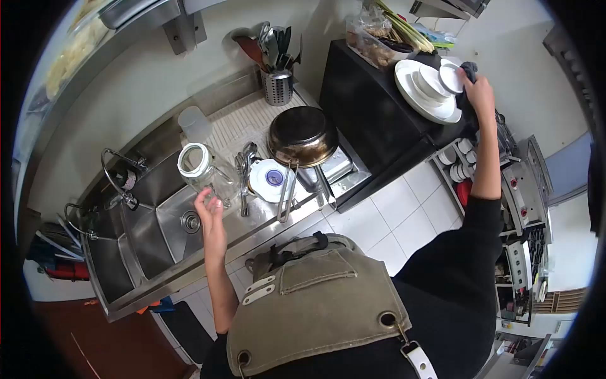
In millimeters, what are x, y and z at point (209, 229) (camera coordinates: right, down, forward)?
(-171, 73, 303)

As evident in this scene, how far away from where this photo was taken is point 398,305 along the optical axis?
7.56 inches

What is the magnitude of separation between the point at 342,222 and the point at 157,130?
1.343 m

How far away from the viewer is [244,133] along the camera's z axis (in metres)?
0.677

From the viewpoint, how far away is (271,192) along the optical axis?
0.571m

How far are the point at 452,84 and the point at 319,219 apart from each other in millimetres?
1260

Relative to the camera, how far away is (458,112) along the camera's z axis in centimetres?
39.4

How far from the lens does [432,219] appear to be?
4.864 feet

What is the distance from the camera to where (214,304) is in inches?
11.96

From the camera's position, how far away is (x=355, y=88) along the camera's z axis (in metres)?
0.710

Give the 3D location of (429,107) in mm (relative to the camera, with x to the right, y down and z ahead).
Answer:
(322, -212, 403)

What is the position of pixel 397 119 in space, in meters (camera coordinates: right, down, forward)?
(0.343, -0.262, 0.650)

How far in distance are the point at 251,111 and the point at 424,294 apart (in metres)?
0.785

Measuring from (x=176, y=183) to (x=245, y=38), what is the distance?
74.0 cm

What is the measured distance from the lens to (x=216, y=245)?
298 mm

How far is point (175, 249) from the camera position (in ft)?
2.664

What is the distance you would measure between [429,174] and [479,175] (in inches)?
62.33

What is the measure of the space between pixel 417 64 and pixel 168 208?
131.6 cm
